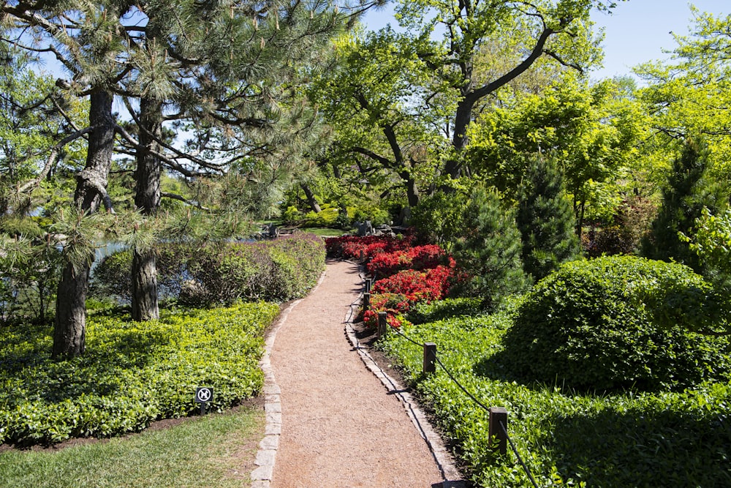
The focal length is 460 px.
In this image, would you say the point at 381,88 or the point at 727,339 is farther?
the point at 381,88

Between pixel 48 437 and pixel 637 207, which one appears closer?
pixel 48 437

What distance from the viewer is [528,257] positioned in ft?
34.1

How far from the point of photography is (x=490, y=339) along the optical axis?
294 inches

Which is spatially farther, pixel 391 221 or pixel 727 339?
pixel 391 221

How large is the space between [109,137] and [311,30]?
3491 mm

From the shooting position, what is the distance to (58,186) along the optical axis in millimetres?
16688

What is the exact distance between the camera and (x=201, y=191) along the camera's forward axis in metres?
7.03

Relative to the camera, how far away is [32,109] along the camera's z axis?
23.5 feet

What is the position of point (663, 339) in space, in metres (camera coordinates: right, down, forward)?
(3.46, 1.11, 5.38)

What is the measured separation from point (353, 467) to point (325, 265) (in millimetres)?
13895

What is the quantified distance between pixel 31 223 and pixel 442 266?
365 inches

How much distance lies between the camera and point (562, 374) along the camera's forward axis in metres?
5.52

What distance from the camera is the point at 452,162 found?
61.7ft

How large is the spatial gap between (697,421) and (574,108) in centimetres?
1096

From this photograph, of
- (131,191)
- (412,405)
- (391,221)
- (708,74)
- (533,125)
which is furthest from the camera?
(391,221)

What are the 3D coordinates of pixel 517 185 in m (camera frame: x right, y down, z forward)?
(4.55, -1.75, 13.88)

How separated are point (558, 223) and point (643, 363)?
5.58 metres

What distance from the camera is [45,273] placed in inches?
340

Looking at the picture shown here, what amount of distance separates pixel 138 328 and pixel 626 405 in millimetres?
7552

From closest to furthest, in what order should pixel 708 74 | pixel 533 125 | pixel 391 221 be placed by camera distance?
pixel 533 125 < pixel 708 74 < pixel 391 221

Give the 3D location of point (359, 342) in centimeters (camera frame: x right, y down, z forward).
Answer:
(-12, 188, 889)

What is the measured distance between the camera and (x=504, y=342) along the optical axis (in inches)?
254
